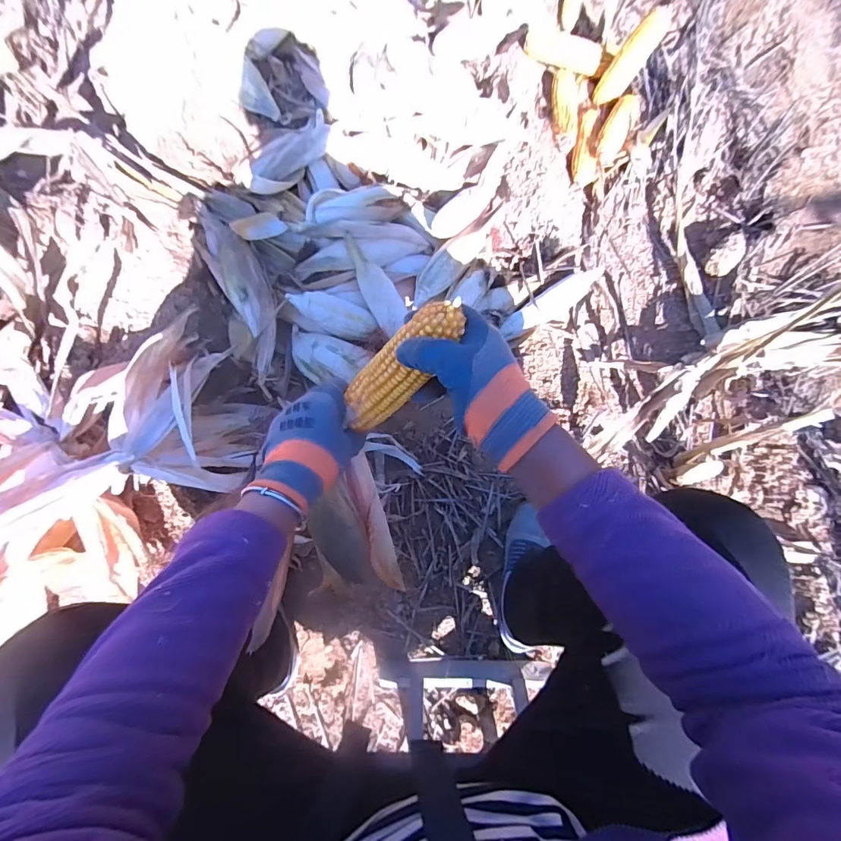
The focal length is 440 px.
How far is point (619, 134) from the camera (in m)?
0.839
